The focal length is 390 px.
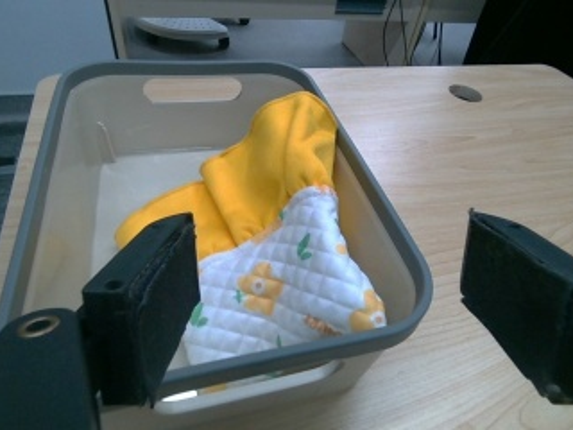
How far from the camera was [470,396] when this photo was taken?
0.245 meters

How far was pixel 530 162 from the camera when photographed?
447 millimetres

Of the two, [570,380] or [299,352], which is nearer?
[570,380]

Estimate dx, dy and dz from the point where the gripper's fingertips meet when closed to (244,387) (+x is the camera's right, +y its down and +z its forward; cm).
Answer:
(-3.0, 7.3, 6.8)

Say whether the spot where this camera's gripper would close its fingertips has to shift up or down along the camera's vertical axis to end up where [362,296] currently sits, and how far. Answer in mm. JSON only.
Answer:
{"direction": "down", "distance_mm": 34}

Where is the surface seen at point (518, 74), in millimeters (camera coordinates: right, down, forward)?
(380, -230, 628)

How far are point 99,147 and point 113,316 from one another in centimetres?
31.2

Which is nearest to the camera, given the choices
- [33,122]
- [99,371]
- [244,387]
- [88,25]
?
[99,371]

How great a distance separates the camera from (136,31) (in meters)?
1.858

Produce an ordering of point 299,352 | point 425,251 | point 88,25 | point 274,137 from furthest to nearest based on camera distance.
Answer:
point 88,25
point 425,251
point 274,137
point 299,352

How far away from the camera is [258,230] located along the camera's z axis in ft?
0.829

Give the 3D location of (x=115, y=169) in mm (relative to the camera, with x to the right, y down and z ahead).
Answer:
(-152, -41, 345)

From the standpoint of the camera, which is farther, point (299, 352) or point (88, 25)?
point (88, 25)

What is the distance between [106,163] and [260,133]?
167mm

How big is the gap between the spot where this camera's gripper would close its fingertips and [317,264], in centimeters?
9.5

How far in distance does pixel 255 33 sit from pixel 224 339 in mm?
2081

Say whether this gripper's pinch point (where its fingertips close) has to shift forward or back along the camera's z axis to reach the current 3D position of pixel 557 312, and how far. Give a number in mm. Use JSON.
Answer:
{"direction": "back", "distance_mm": 45}

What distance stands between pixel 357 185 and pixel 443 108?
1.067 feet

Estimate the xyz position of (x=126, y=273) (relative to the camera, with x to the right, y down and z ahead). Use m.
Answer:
(-0.029, 0.010, 0.070)

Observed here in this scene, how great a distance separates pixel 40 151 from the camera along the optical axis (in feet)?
0.731

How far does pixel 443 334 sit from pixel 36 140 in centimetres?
39.6

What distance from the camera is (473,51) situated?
4.448 ft

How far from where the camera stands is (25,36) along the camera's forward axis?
1207mm

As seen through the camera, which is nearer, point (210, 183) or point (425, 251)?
point (210, 183)

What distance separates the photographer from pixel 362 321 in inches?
7.53

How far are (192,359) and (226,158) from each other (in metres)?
0.138

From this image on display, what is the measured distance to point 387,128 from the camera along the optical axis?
0.462m
